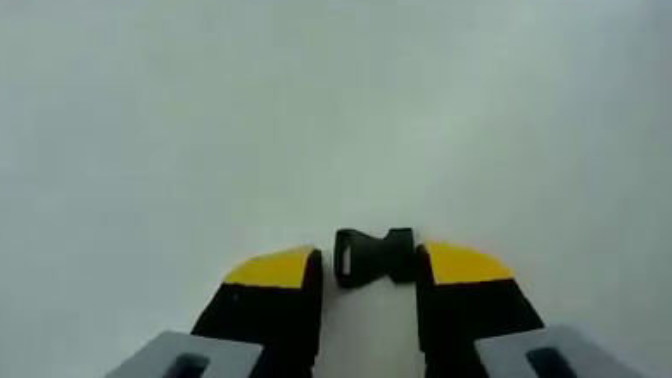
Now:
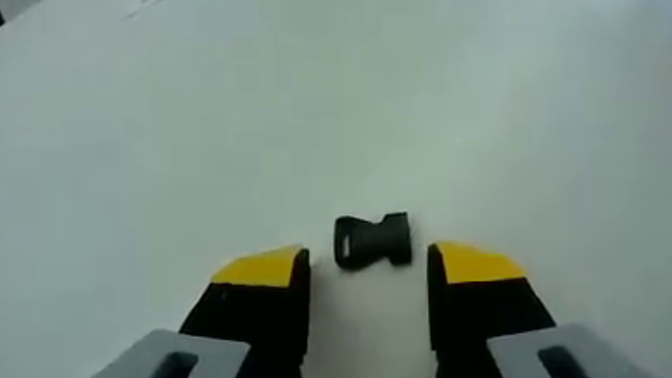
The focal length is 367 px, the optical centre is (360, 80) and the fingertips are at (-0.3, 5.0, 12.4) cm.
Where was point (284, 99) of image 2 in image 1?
[281, 83]
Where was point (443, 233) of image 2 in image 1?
[435, 235]
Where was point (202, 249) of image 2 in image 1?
[202, 242]
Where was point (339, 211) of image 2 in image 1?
[340, 221]
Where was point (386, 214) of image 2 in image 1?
[390, 229]
